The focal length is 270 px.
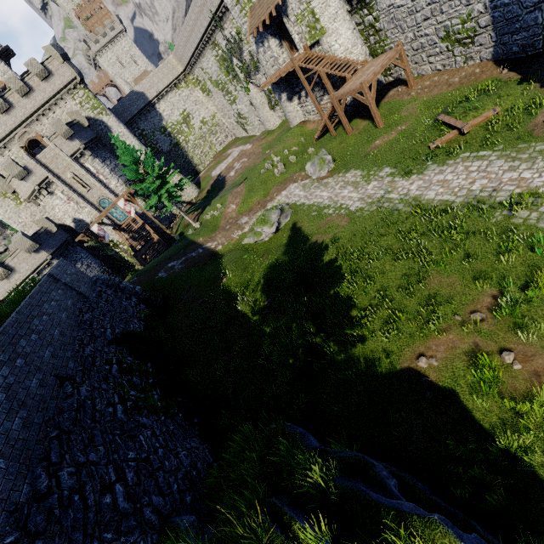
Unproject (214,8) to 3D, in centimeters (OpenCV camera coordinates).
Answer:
(-636, -2926, 3016)

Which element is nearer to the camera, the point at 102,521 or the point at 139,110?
the point at 102,521

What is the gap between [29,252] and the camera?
30.1 m

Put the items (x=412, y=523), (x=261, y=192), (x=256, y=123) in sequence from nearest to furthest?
(x=412, y=523)
(x=261, y=192)
(x=256, y=123)

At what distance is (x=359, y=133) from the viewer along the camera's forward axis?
68.3ft

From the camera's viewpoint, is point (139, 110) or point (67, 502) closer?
point (67, 502)

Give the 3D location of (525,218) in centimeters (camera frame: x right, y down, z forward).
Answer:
(832, -174, 891)

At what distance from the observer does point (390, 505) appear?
436 cm

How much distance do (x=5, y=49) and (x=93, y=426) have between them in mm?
60659

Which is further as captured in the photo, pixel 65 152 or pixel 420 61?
pixel 65 152

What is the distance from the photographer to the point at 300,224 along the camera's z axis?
58.4 feet

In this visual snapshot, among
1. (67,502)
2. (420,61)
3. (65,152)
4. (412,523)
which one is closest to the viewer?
(412,523)

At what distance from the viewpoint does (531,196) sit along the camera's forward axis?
915cm

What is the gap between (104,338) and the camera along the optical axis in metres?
11.5

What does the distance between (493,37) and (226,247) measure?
67.3 feet

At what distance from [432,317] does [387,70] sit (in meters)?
23.0

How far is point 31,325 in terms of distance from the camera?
9180 mm

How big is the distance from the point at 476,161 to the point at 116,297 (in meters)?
19.6

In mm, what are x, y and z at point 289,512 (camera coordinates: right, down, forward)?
(292, 4039, 4559)

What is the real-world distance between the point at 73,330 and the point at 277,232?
12.8 metres

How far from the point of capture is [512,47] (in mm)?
14273

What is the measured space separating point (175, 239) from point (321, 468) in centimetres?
2939

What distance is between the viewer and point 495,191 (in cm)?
1029
